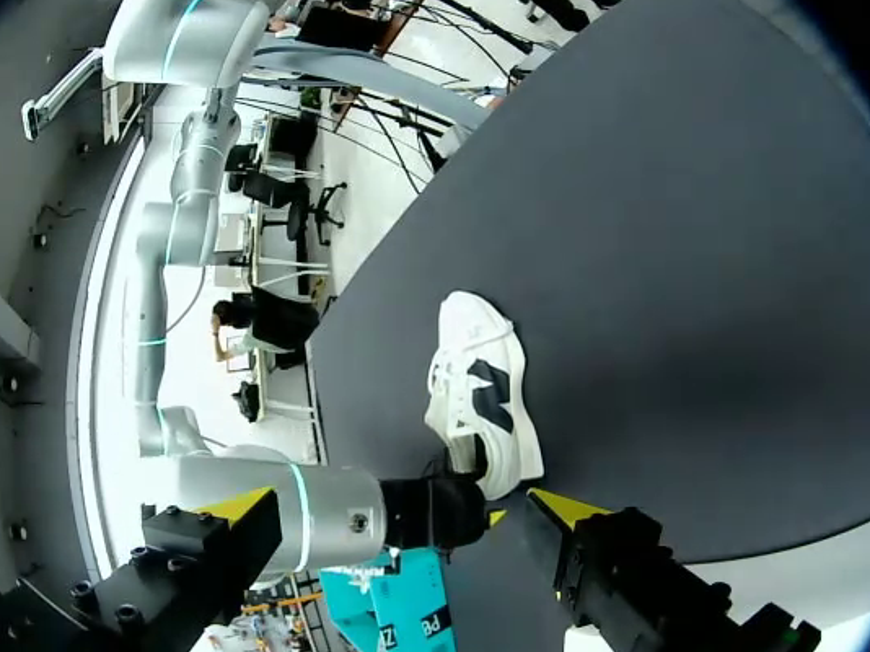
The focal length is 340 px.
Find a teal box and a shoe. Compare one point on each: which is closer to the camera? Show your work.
Teal box: pixel (393, 616), depth ≈ 52.4 cm
Shoe: pixel (476, 409), depth ≈ 40.9 cm
Comparison: 40.9 < 52.4
Closer: shoe
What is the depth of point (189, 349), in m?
3.025
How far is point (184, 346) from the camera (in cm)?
301.0
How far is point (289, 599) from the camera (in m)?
2.369
